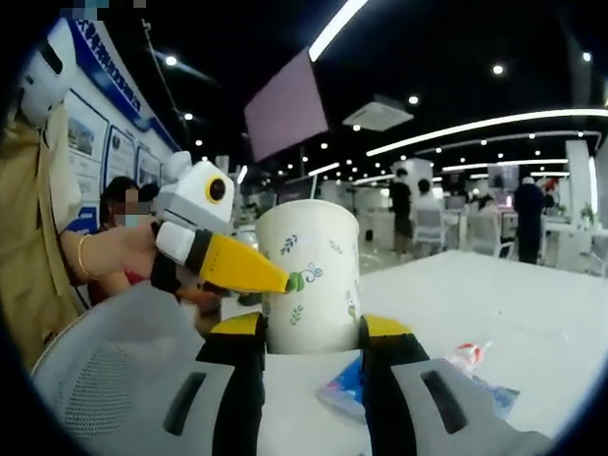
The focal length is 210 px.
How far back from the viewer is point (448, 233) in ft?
9.139

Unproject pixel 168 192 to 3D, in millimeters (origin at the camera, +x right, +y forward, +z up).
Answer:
(-125, 160, 32)

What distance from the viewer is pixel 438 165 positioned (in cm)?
485.5

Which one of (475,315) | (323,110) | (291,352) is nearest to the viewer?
(291,352)

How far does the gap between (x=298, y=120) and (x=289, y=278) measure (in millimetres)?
721

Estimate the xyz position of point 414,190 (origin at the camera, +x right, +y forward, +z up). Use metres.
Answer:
(1.857, 3.125, 0.627)

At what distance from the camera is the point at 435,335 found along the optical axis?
0.323 meters

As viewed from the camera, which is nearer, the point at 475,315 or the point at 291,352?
the point at 291,352

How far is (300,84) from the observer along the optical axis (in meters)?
0.611

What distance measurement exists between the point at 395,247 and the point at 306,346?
3.850m

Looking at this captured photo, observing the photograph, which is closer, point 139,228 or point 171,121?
point 139,228

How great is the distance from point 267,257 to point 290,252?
1.6 cm

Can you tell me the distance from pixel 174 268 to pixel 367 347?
17.9cm

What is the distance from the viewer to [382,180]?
5.042 meters

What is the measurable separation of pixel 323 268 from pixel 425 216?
2.947 m

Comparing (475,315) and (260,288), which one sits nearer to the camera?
(260,288)

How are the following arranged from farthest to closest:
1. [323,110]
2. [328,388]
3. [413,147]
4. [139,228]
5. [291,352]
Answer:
[413,147] > [323,110] > [328,388] > [139,228] > [291,352]

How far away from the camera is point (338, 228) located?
107 mm

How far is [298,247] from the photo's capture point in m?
0.102

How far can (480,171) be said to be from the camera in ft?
13.020

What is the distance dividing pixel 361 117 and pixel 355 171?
238.3 centimetres

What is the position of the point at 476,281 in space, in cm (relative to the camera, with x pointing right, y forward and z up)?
(59.8, 52.4, -19.3)

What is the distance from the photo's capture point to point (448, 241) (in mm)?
2817
